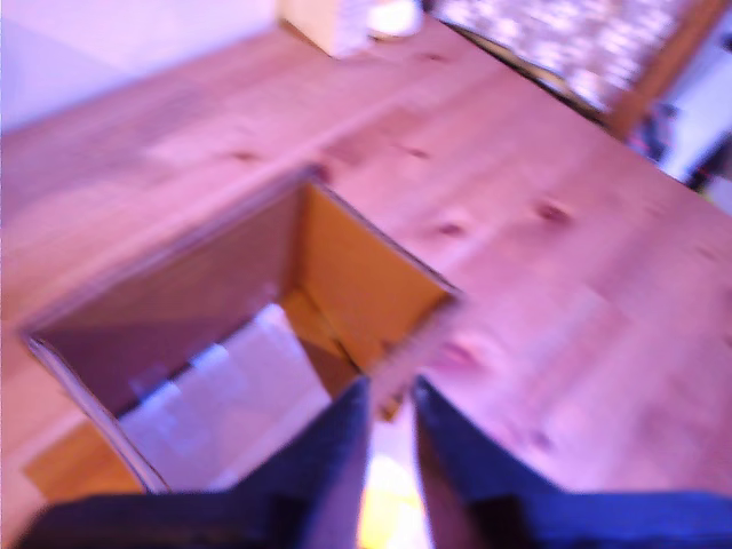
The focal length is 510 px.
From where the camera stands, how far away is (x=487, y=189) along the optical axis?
0.51 metres

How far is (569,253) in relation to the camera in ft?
1.57

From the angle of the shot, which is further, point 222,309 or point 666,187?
point 666,187

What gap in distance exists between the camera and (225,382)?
1.171 feet

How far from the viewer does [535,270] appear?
46.4cm

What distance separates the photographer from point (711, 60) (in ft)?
4.25

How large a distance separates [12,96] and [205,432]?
0.36 meters

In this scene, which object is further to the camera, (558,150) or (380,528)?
(558,150)

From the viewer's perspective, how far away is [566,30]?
1.917ft

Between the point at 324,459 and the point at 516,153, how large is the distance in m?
0.51

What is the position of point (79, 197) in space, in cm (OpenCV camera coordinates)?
(-24.6, -6.9, 44.1)

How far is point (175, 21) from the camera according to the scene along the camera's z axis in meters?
0.52

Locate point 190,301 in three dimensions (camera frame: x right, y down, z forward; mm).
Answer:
(-97, 12, 281)

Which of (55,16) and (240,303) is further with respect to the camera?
(55,16)

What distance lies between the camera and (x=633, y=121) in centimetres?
60.0

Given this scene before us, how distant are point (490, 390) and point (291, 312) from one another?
16.3cm

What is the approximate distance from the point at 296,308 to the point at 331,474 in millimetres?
308
